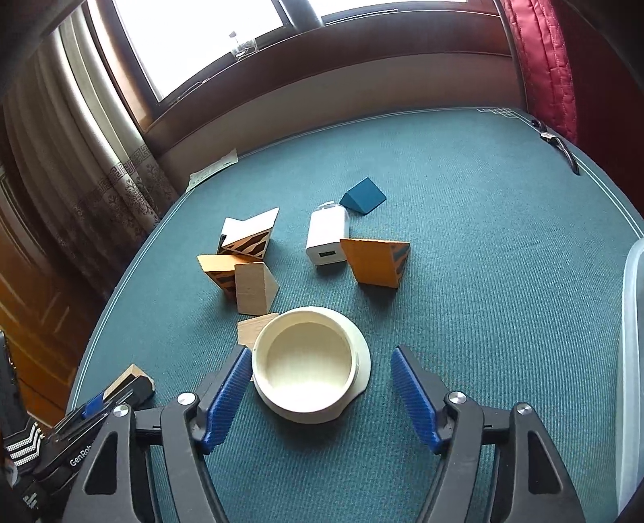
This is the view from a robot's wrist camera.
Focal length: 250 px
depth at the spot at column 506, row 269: 13.1 centimeters
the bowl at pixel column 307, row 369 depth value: 11.8 centimeters
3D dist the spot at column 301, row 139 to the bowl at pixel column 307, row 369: 45.3 centimeters
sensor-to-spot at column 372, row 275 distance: 15.4 centimeters
